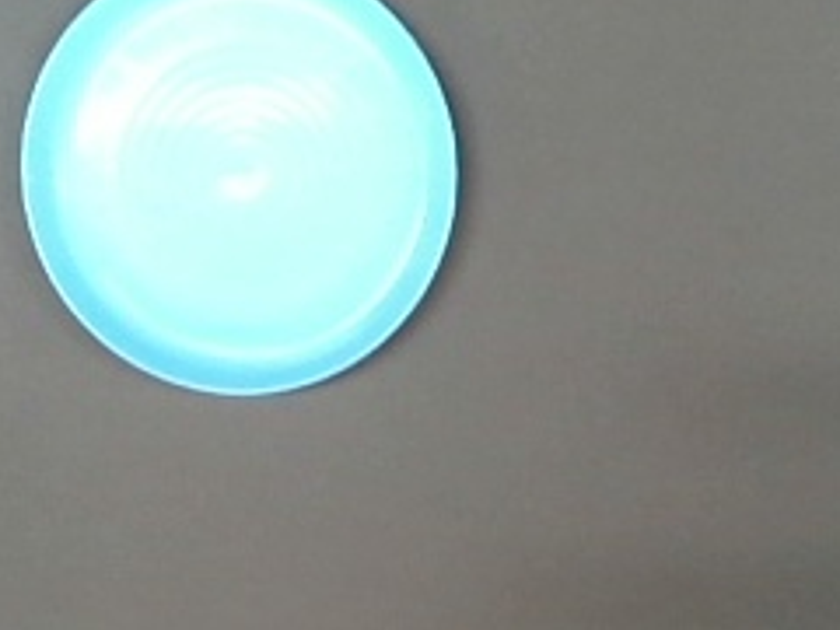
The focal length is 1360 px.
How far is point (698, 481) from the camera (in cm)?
60.7
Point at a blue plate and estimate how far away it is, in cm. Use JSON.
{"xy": [239, 173], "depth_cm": 58.0}
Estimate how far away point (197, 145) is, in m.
0.578
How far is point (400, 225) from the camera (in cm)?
57.9
